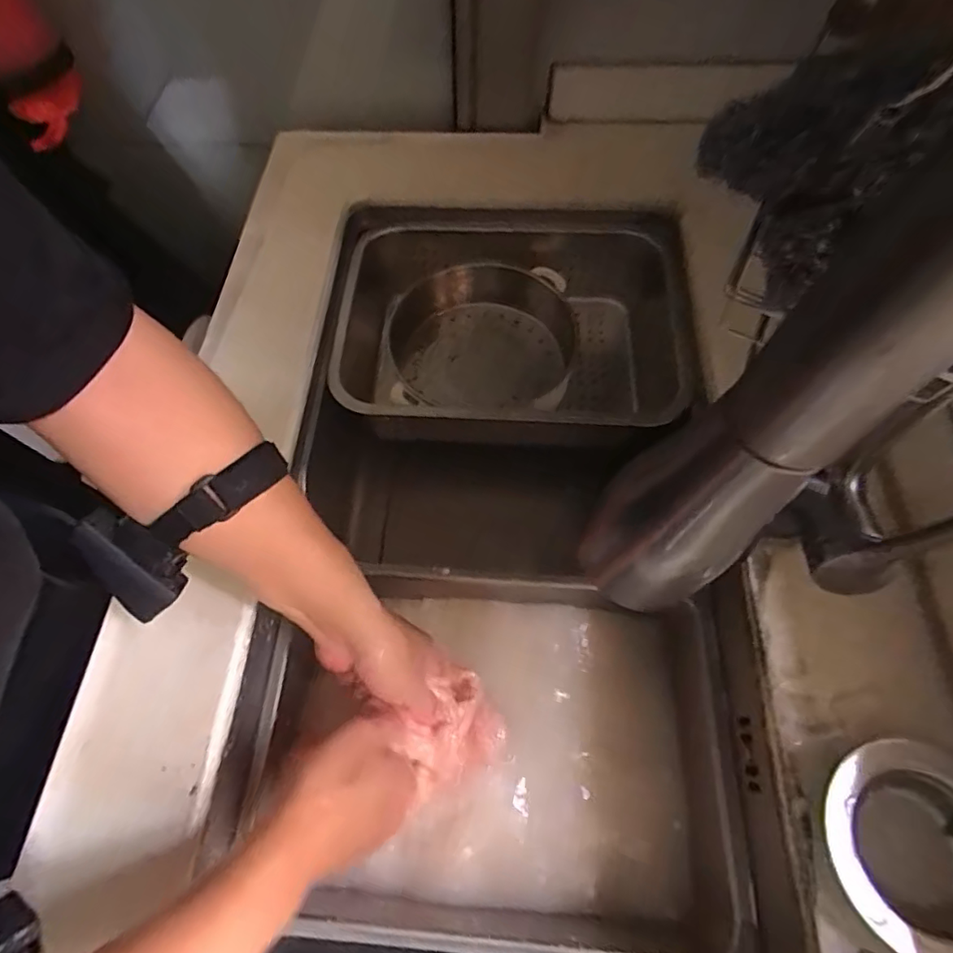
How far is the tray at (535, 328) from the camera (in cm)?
62.5
